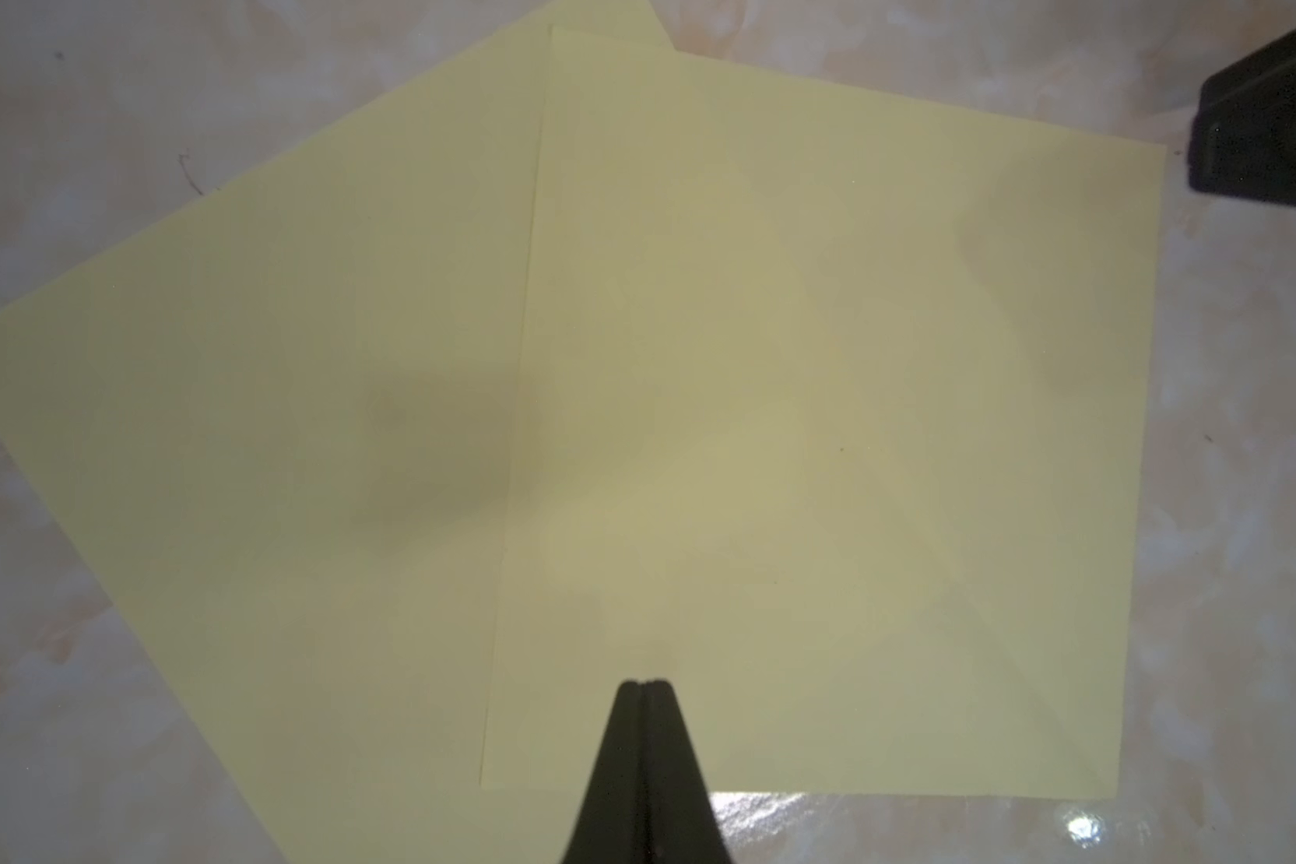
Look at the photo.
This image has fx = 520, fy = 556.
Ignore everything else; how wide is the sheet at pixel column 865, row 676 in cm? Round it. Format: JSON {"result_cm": 20}
